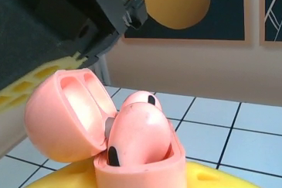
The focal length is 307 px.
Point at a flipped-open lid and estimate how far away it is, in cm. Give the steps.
Pixel: (62, 117)
Opposite edges: (47, 79), (93, 156)
Size in the image = √((93 - 47)² + (156 - 79)²) = 90 px
True size ≈ 2.1 cm
Distance = focal length · true size / size in the image = 307 · 2.1 / 90 = 7.2 cm
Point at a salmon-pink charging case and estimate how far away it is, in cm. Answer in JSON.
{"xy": [140, 186], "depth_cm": 5.9}
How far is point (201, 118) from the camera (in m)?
0.620
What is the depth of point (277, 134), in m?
0.540
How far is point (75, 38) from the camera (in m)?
0.111
